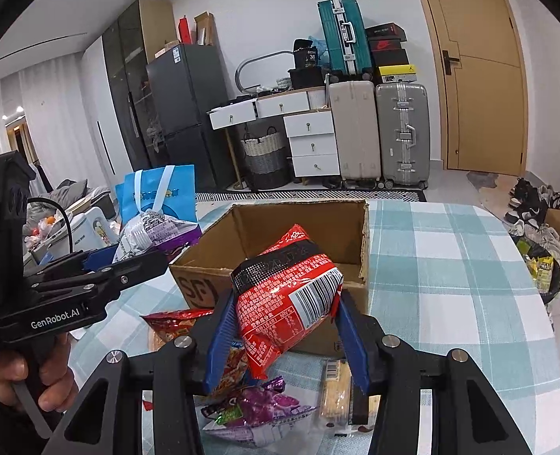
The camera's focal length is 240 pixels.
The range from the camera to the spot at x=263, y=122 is 2.5 meters.
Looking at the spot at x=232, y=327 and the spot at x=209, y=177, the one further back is the spot at x=209, y=177.
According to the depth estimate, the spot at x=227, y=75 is 2.6 meters from the camera.
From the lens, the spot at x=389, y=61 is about 1.6 meters away.
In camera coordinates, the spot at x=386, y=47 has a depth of 1.5 meters.
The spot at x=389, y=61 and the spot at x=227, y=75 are 1.9 meters apart.
